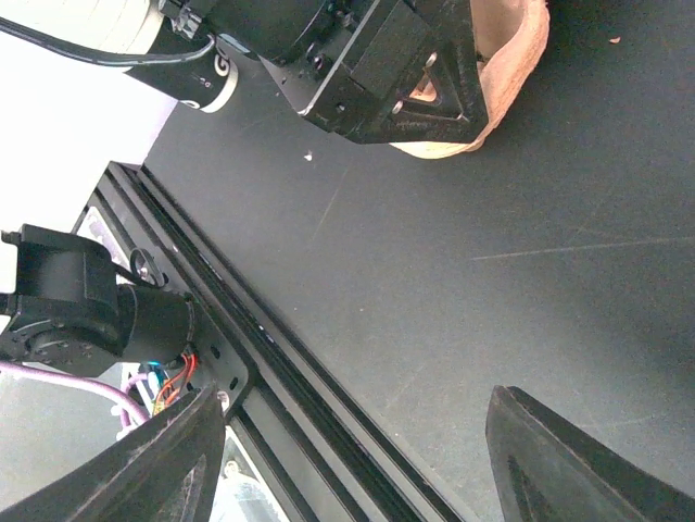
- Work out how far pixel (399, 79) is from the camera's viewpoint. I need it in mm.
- approx. 147 millimetres
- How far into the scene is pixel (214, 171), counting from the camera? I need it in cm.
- approx. 42.7 centimetres
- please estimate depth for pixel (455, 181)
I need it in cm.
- approx. 27.1 centimetres
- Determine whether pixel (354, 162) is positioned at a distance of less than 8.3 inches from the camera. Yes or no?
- no
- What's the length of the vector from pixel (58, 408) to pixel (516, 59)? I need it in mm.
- approx. 570 millimetres
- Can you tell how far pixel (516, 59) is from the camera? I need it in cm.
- approx. 20.9 centimetres
